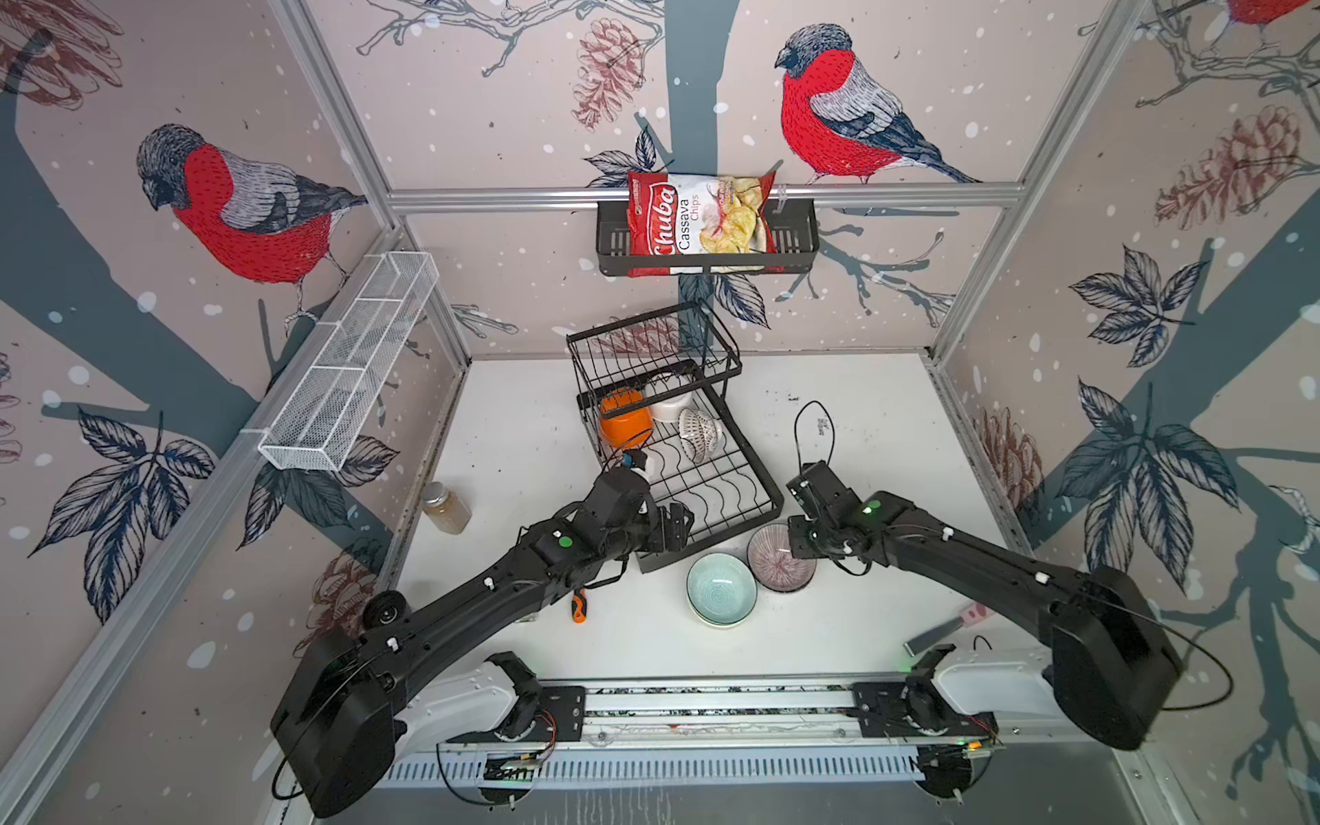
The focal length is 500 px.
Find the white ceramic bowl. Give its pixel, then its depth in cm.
(672, 408), 104.7 cm
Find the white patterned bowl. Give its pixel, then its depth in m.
(695, 432), 1.046 m
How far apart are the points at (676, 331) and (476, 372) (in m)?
0.500
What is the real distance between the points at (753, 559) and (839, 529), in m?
0.255
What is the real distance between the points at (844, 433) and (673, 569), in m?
0.480
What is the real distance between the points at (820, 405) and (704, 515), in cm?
32.7
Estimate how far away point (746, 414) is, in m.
1.126
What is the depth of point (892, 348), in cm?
128.4
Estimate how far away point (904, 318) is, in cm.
120.8
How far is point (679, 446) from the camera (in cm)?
105.1
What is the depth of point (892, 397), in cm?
115.1
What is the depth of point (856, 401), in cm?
114.2
